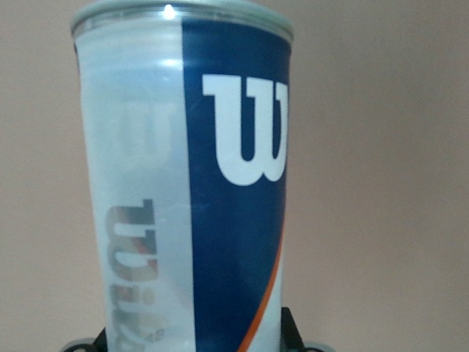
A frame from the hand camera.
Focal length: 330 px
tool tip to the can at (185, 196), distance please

9.6 centimeters.

